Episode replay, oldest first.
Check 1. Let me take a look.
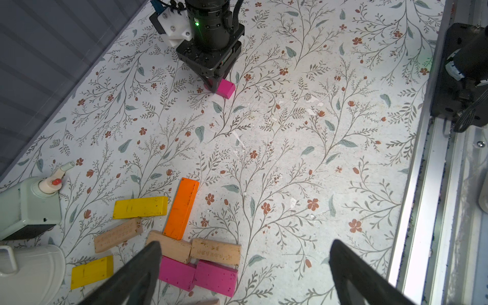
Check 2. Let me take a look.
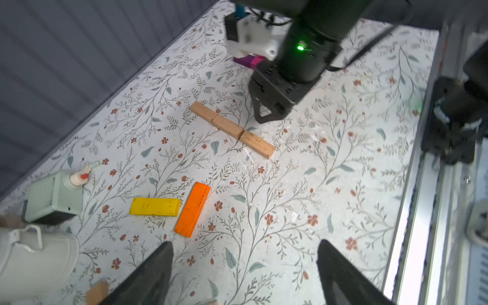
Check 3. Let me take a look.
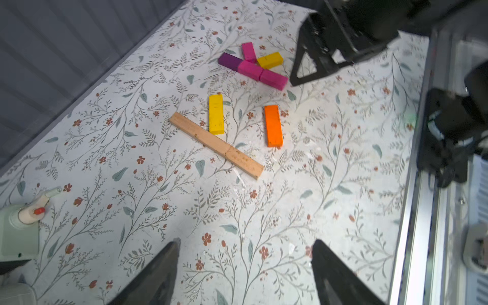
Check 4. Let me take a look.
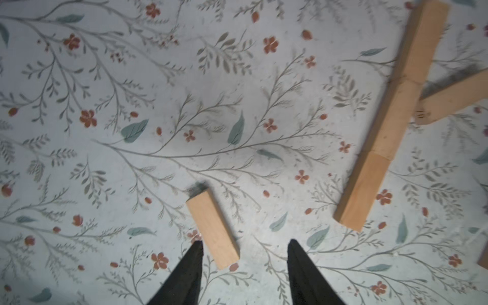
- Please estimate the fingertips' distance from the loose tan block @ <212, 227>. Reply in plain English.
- Distance from the fingertips to the loose tan block @ <212, 227>: 8.4 centimeters.
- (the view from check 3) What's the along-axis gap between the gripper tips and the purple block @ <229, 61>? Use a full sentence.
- For the fingertips to be even with the purple block @ <229, 61>, the arm must advance 40.9 centimeters.
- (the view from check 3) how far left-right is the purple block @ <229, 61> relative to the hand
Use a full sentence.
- I need to move sideways to line up with the purple block @ <229, 61>, and the move is 3.6 centimeters to the left.
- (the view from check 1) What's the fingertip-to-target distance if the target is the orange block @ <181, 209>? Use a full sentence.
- The straight-line distance between the gripper tips and the orange block @ <181, 209> is 21.3 centimeters.
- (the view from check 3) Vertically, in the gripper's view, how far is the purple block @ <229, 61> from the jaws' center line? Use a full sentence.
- In the gripper frame, the vertical correction needed to align with the purple block @ <229, 61> is 8.3 centimeters up.
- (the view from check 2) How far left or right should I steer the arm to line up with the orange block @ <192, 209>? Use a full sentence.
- Measured sideways from the fingers, the position of the orange block @ <192, 209> is 9.3 centimeters to the left.
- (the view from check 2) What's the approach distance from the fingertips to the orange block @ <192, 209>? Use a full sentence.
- The gripper's remaining advance to be level with the orange block @ <192, 209> is 17.1 centimeters.
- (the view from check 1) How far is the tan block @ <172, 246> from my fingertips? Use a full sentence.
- The tan block @ <172, 246> is located 21.9 centimeters from the end effector's fingertips.
